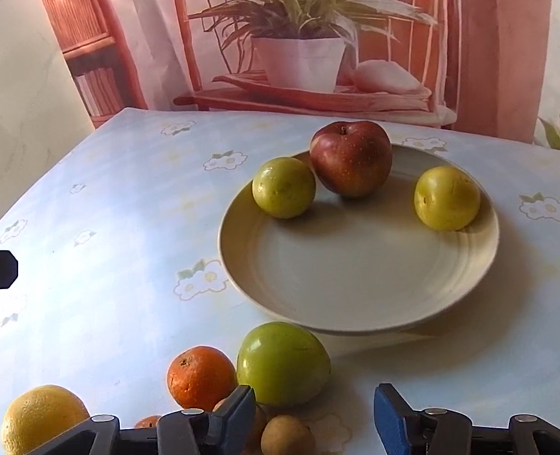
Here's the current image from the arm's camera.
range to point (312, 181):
0.31 m
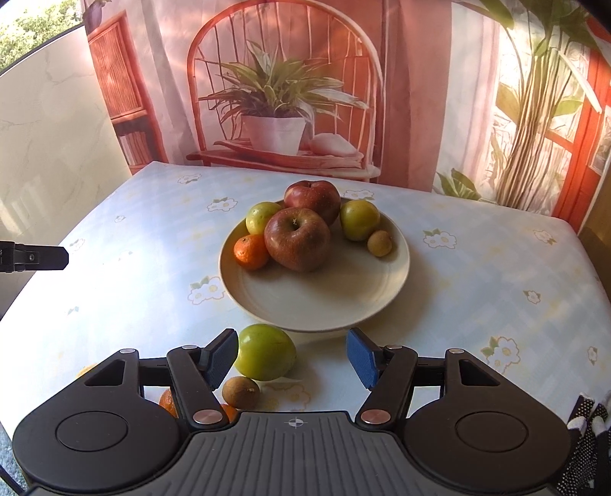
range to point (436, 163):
0.47 m
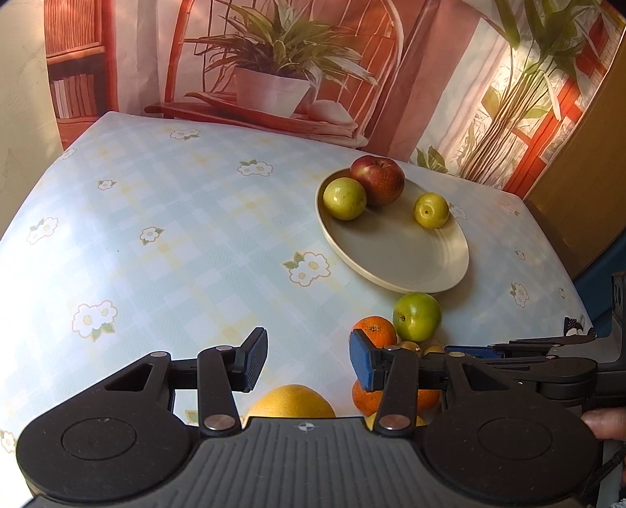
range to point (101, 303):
0.21 m
